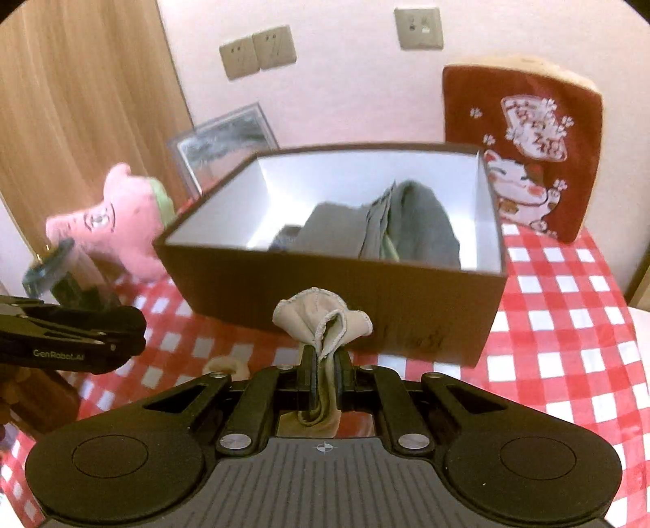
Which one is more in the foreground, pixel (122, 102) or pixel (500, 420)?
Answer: pixel (500, 420)
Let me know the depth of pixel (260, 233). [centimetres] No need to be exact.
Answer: 48
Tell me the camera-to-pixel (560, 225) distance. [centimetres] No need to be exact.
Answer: 32
